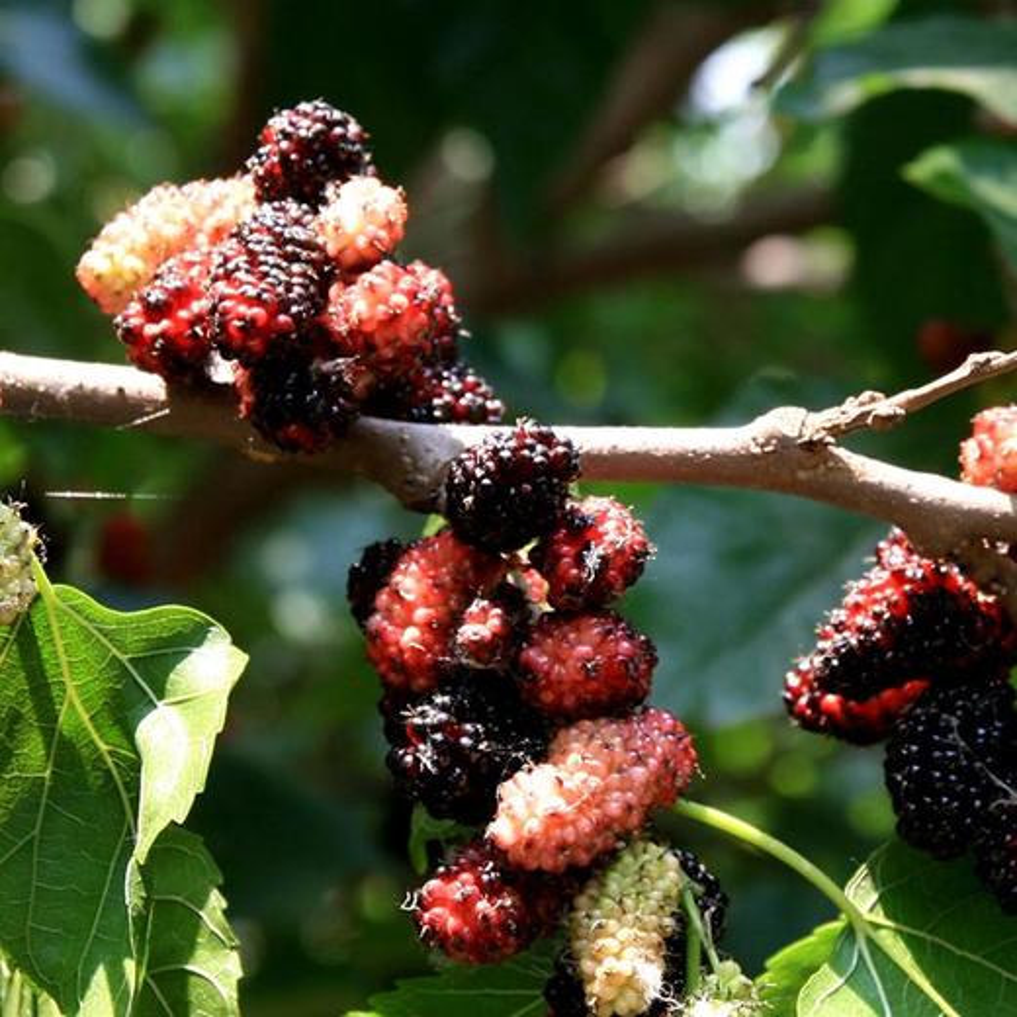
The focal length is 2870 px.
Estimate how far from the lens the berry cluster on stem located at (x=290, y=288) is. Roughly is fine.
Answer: Around 34 centimeters.
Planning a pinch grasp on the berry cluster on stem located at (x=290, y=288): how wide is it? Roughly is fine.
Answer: 4 centimeters
